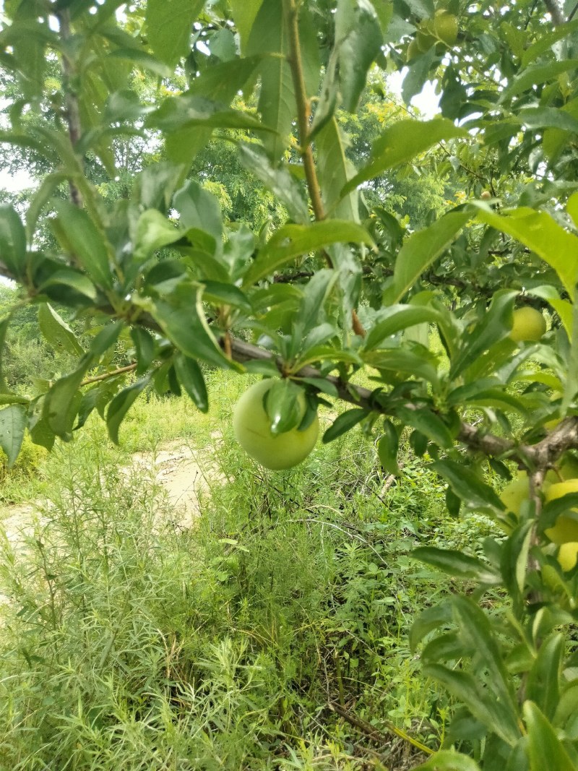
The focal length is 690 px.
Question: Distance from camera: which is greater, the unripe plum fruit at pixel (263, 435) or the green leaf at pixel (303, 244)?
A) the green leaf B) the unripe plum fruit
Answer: B

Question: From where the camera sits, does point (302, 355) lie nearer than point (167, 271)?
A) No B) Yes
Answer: A

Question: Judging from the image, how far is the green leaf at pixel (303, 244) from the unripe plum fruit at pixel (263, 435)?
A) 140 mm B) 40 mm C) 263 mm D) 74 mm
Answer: A

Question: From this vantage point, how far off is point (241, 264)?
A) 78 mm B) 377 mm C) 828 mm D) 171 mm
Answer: B

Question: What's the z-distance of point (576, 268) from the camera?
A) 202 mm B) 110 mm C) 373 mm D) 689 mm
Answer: C

